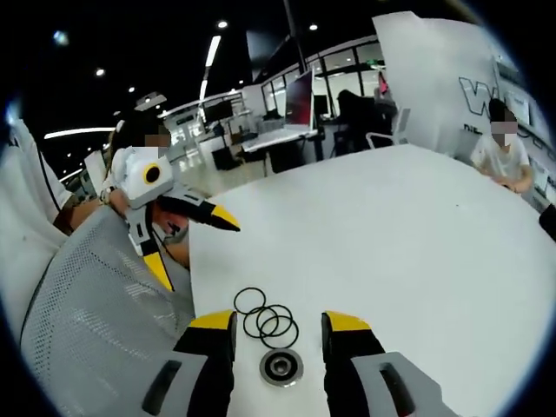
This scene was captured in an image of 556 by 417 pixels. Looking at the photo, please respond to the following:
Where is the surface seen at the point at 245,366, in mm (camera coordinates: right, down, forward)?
(-37, 155, 150)

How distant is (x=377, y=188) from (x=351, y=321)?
1.378 ft

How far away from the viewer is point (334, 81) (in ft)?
9.56

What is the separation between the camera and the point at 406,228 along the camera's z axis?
0.934 feet

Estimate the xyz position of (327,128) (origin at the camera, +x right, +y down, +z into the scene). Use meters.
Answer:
(0.540, -1.055, 1.846)

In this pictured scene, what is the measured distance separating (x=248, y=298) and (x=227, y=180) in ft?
9.61

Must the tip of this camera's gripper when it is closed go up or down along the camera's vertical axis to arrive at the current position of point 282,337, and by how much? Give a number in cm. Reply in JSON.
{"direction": "down", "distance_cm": 6.8}

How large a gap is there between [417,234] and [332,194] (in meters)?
0.22

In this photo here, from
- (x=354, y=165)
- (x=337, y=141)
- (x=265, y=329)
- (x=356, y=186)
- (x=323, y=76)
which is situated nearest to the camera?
(x=265, y=329)

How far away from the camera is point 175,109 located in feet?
11.47

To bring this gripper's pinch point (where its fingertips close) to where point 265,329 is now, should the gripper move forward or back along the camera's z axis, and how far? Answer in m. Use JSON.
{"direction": "forward", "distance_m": 0.062}

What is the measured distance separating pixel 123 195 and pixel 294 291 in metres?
0.27

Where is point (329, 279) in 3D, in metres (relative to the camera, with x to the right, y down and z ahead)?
(0.067, 0.079, 0.234)

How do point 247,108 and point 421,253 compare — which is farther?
point 247,108

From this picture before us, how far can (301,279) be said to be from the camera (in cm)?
24.2

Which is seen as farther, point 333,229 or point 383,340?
point 333,229

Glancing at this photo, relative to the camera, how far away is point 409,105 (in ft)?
5.04

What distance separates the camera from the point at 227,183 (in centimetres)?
277.1

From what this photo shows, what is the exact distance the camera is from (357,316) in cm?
18.0

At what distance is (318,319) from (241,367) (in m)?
0.10

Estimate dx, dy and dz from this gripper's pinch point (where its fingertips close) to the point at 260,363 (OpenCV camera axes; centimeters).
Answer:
(-2.4, 7.7, 1.4)

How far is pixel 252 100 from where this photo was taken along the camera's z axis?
13.286ft

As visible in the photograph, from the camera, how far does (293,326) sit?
7.36 inches

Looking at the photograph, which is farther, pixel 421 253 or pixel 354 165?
pixel 354 165

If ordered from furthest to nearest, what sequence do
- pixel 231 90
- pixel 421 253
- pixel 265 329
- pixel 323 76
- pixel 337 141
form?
pixel 231 90, pixel 323 76, pixel 337 141, pixel 421 253, pixel 265 329

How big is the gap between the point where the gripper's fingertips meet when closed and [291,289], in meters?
0.11

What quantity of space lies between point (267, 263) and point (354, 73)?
3916 mm
